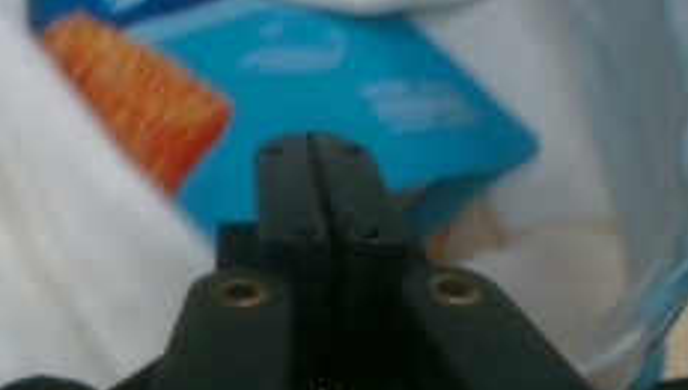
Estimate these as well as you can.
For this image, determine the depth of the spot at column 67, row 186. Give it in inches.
5.3 inches
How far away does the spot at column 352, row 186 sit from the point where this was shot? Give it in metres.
0.087 metres
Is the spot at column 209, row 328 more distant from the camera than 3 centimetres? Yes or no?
Yes
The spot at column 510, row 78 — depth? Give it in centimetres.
20.0 centimetres
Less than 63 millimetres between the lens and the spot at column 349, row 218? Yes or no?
No
